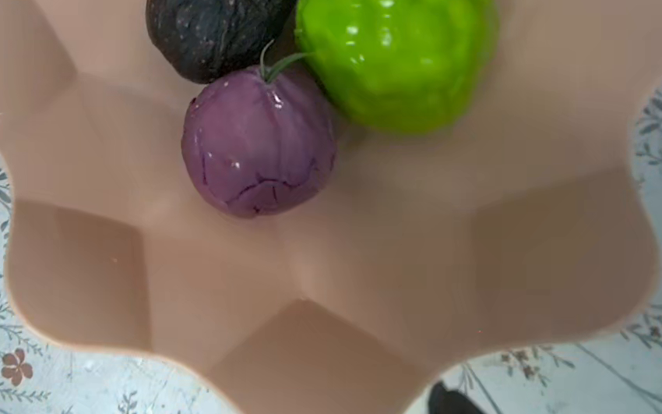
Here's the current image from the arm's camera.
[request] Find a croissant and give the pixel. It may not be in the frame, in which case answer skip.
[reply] skip
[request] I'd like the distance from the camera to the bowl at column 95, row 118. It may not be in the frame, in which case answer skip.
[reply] Estimated at 7.8 inches.
